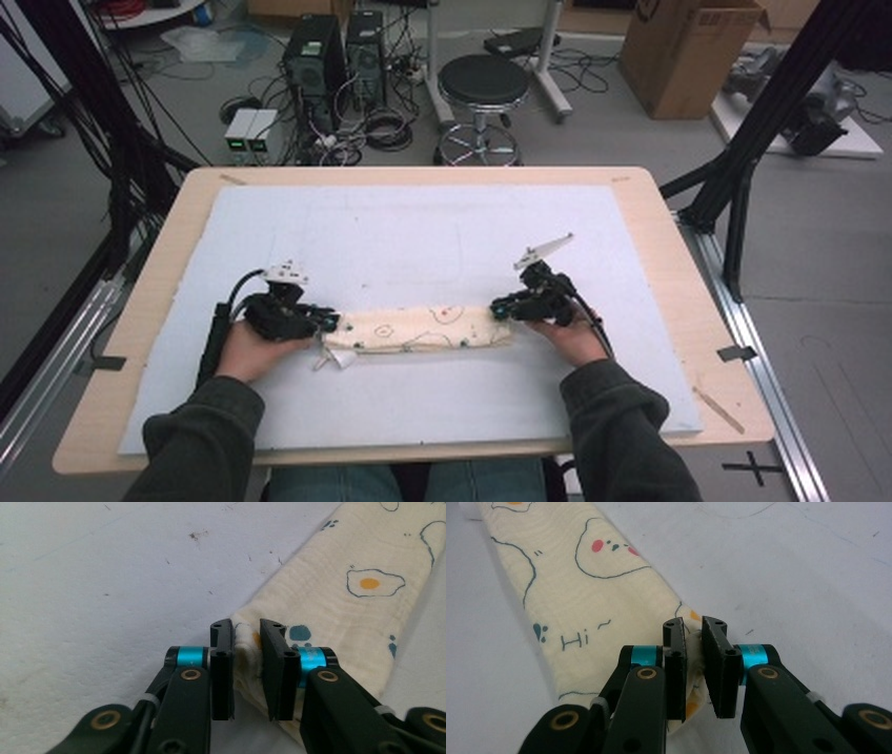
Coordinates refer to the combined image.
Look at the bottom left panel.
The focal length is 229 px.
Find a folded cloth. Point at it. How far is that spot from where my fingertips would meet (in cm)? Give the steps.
Where the fingertips would meet: at (242, 643), depth ≈ 11.4 cm
Folded cloth: at (336, 601), depth ≈ 13.2 cm
Ahead = object depth - fingertip depth = 13.2 - 11.4 = 1.8 cm
Right of the fingertips ≈ 5.6 cm
Down from the fingertips ≈ -2.3 cm
Total distance = √(ahead² + right² + down²) = √(1.8² + 5.6² + (-2.3)²) = 6.3 cm
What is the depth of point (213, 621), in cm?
12.4
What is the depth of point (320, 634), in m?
0.113
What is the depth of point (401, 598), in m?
0.142
